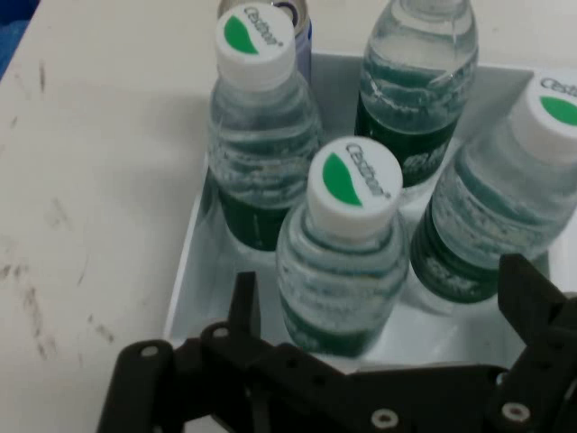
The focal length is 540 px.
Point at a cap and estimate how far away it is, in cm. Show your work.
Pixel: (355, 176)
Opposite edges: (346, 237), (362, 138)
Size in pixels = sqrt((362 - 346)**2 + (237 - 138)**2) = 100 px
Physical size ~ 3.4 cm
Depth = focal length * physical size / size in pixels = 540 * 3.4 / 100 = 18.4 cm
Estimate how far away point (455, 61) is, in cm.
26.1
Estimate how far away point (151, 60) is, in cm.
45.6
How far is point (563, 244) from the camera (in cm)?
29.0
